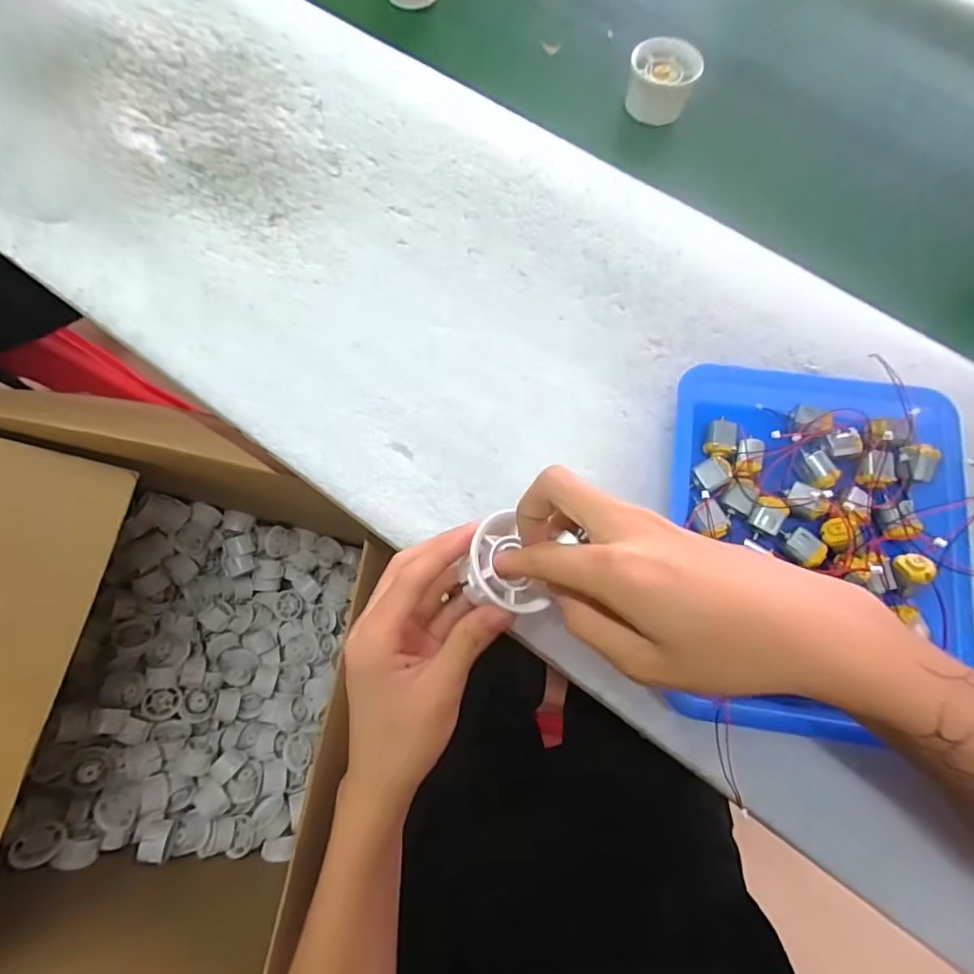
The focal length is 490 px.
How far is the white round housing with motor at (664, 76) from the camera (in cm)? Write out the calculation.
Edges: (664, 36), (664, 125)
Real size ≈ 7.6 cm
Apparent size = 125 − 36 = 89 px
Distance = focal length × real size ÷ apparent size = 490 × 7.6 ÷ 89 = 41.8 cm
